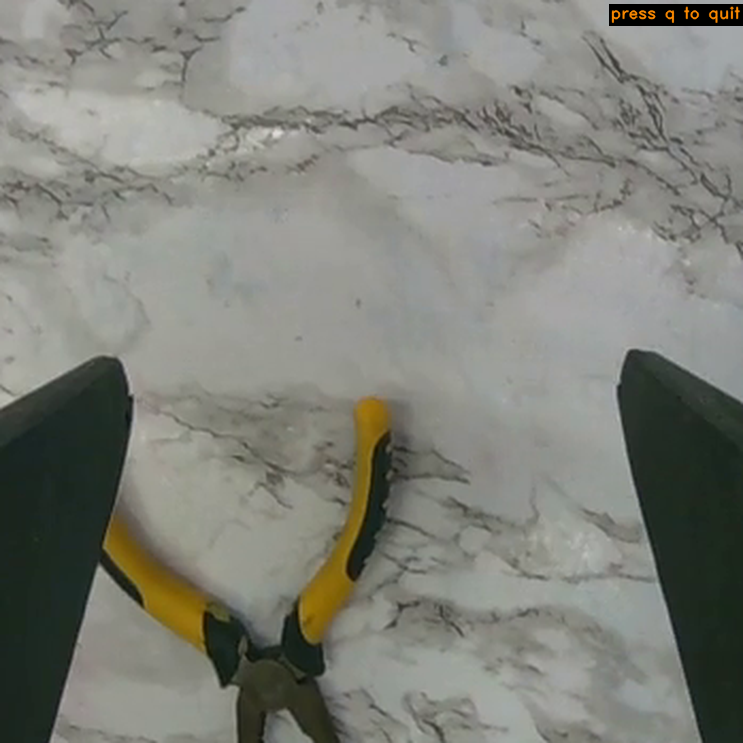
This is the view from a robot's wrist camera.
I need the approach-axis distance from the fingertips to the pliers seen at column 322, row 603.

~0.011 m

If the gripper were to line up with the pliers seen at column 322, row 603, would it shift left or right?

left

